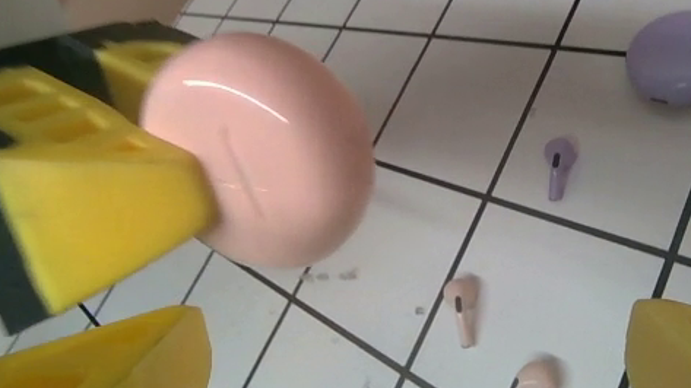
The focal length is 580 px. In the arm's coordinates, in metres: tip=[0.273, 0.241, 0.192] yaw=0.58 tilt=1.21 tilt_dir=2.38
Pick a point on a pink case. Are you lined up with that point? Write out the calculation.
Pink case: pixel (259, 149)
Going straight down, the gripper lands: below the image
Gap right in the image ≈ -0.016 m
Gap up in the image ≈ 0.028 m
Image right, in the arm's axes = (cos(yaw), sin(yaw)) = (cos(0.58), sin(0.58)) = (0.836, 0.548)
Image up, in the arm's axes = (-sin(yaw), cos(yaw)) = (-0.548, 0.836)
Move = gap right · image right + gap up · image up = -0.016 · (0.836, 0.548) + 0.028 · (-0.548, 0.836) = (-0.029, 0.015) m
Goal = tip + move = (0.273, 0.241) + (-0.029, 0.015) = (0.244, 0.256) m
Length of the move = √((-0.029)² + 0.015²) = 0.033 m
Lined up (within 0.02 m)? 0.033 ≥ 0.02, so no
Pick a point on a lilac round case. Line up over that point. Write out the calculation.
Lilac round case: pixel (682, 59)
Going straight down, the gripper lands: below the image
Gap right in the image ≈ 0.056 m
Gap up in the image ≈ 0.162 m
Image right, in the arm's axes = (cos(yaw), sin(yaw)) = (cos(0.58), sin(0.58)) = (0.836, 0.548)
Image up, in the arm's axes = (-sin(yaw), cos(yaw)) = (-0.548, 0.836)
Move = gap right · image right + gap up · image up = 0.056 · (0.836, 0.548) + 0.162 · (-0.548, 0.836) = (-0.042, 0.166) m
Goal = tip + move = (0.273, 0.241) + (-0.042, 0.166) = (0.231, 0.407) m
Length of the move = √((-0.042)² + 0.166²) = 0.171 m
Already lined up (within 0.02 m)? 0.171 ≥ 0.02, so no
